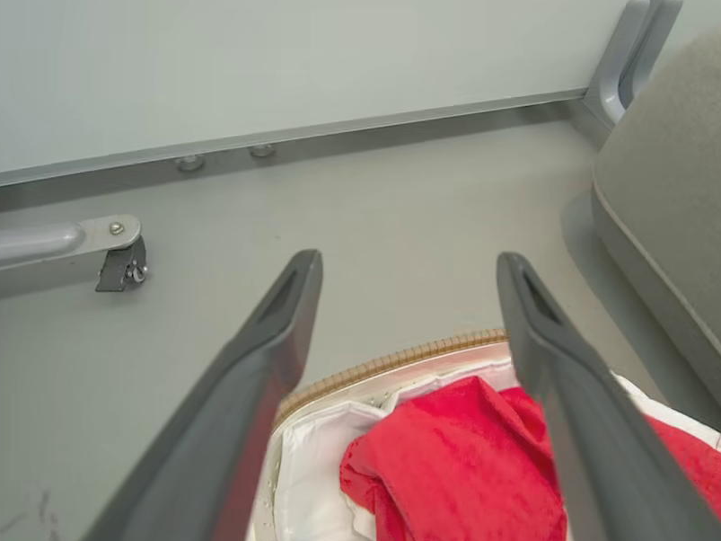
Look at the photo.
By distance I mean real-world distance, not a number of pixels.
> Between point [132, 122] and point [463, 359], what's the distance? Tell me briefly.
I get 0.471 metres.
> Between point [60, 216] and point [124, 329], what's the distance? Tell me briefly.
I get 0.213 metres.
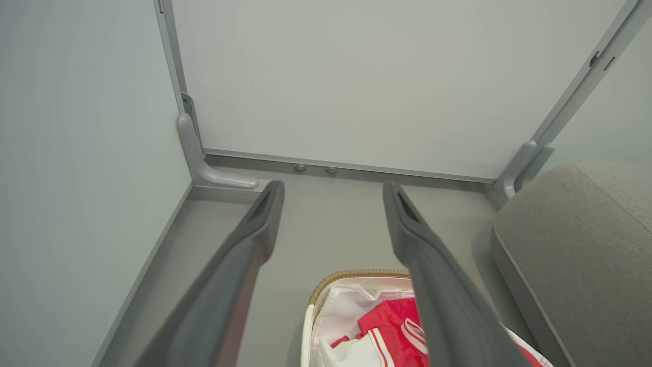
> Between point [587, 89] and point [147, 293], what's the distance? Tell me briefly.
I get 1.151 metres.
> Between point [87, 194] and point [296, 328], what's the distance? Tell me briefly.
I get 0.397 metres.
